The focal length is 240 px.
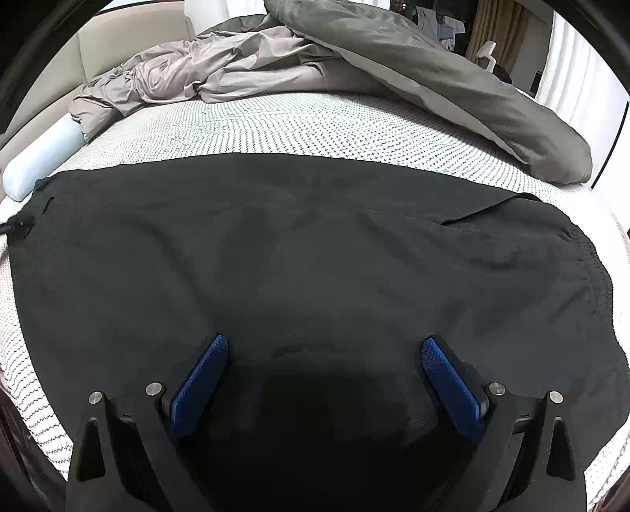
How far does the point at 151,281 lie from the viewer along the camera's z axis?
0.12m

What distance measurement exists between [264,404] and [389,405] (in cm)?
5.9

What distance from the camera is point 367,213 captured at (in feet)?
0.54

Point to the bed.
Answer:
(315, 126)

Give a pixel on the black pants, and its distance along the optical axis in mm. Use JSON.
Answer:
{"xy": [299, 252], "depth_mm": 143}

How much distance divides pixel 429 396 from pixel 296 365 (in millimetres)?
67

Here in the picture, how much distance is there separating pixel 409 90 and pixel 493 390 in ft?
1.51

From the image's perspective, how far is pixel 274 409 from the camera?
0.10 m

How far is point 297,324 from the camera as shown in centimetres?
12.1

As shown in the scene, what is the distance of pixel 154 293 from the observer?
0.12 metres

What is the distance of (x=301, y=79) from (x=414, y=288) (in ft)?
1.70

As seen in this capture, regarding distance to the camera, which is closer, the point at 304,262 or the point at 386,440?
the point at 386,440

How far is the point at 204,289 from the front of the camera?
0.12m

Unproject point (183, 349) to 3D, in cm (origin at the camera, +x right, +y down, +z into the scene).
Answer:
(-7.0, 4.2, 10.4)

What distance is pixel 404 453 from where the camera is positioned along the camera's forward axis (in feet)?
0.27

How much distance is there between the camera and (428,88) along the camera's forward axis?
301mm

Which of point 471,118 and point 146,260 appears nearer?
point 146,260

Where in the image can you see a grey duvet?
[394, 59]

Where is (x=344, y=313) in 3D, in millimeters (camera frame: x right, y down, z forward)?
(12, 25, 126)
